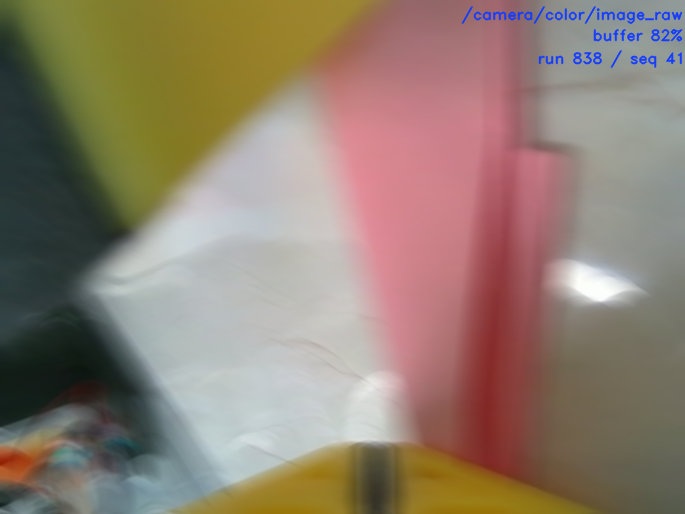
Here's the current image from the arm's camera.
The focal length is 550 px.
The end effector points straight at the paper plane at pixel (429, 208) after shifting 8mm right and 43mm up.
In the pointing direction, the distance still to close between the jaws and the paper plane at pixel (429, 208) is 13mm.
